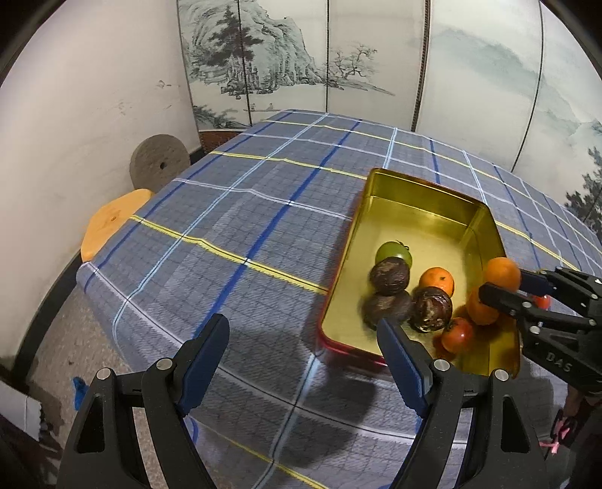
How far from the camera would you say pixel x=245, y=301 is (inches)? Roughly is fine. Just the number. 8
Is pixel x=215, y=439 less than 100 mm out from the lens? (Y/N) N
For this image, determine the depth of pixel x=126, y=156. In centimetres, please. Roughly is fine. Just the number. 104
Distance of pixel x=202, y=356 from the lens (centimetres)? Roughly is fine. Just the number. 8
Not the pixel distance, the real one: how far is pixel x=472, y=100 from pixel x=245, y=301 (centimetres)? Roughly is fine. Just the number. 101
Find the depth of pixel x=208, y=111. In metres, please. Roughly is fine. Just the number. 1.28
